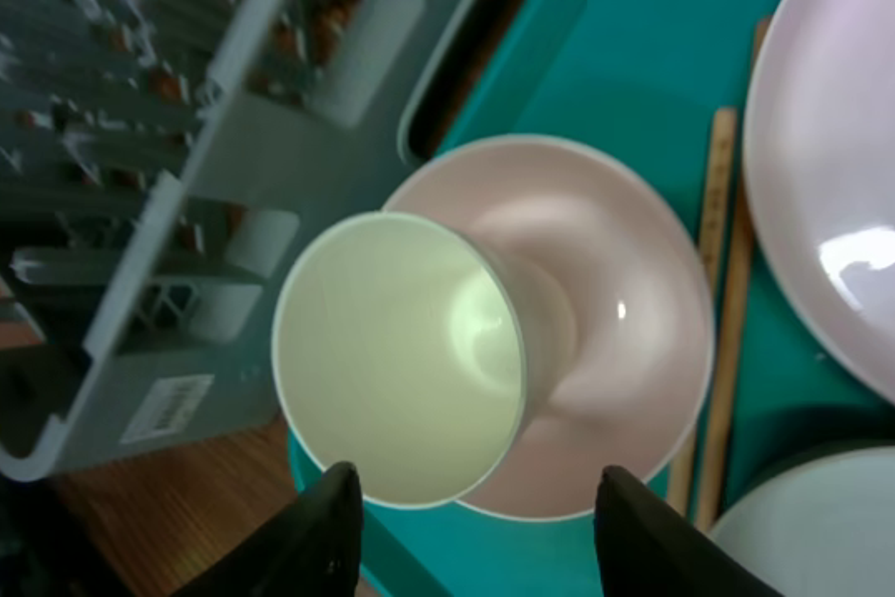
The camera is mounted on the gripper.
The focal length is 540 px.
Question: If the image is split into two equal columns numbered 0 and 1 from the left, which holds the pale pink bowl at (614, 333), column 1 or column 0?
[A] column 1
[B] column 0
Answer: [A] column 1

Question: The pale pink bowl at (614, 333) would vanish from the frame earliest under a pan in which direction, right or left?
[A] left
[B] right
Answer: [A] left

